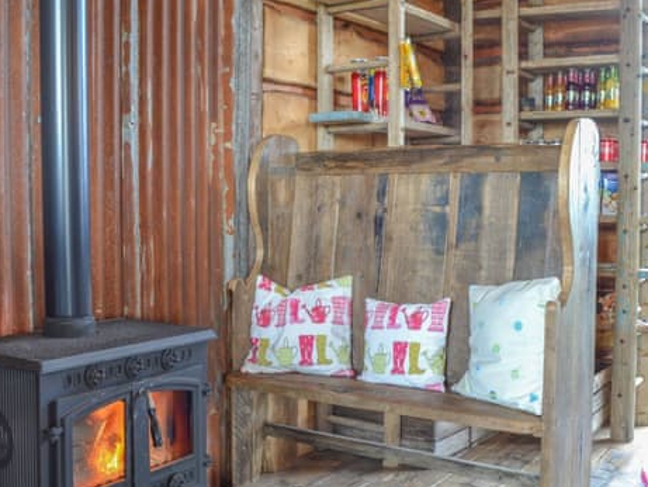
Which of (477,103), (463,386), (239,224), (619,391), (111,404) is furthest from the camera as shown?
(477,103)

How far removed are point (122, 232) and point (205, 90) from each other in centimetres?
68

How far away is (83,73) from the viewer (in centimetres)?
237

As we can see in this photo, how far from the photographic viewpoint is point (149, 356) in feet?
7.87

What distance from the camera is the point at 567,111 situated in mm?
4309

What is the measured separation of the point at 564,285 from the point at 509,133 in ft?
6.30

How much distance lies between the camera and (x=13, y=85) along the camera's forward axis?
2.51 m

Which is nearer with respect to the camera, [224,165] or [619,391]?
[224,165]

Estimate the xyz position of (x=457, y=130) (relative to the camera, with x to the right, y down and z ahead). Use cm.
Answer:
(78, -66, 471)

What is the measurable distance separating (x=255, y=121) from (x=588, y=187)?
1.41 m

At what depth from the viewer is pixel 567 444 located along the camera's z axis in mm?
2724

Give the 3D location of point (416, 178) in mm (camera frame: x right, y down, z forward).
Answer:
(371, -262, 3232)

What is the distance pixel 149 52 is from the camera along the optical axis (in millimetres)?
2959

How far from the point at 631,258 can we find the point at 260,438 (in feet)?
6.79

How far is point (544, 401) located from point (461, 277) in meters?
0.67

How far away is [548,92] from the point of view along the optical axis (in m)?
4.50

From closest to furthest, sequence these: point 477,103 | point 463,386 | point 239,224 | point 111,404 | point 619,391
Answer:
1. point 111,404
2. point 463,386
3. point 239,224
4. point 619,391
5. point 477,103

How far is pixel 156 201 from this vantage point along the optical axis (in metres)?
3.00

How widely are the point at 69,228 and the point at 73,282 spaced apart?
0.16m

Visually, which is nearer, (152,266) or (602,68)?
(152,266)

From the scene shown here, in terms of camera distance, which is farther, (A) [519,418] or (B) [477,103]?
(B) [477,103]

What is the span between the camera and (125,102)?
2.89m

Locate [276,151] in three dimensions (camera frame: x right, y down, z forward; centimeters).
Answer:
(-20, -39, 345)
